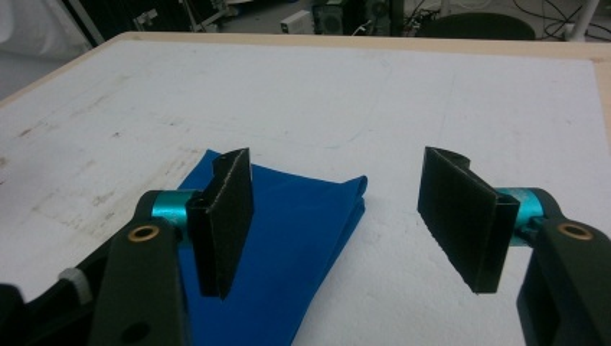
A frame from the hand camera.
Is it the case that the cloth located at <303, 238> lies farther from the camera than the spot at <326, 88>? No.
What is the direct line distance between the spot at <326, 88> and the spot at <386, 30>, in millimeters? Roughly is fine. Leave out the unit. 1446
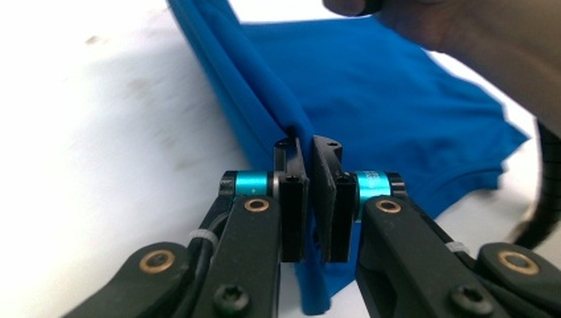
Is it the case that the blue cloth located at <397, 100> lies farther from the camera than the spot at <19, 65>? Yes.
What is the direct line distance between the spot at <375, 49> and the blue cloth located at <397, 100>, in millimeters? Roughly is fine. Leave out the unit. 70
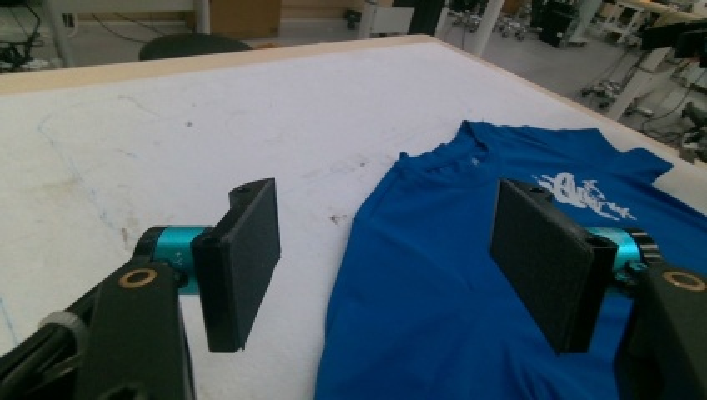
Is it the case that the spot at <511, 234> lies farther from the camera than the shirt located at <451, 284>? No.
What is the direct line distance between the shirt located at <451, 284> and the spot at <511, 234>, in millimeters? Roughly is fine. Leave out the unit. 140
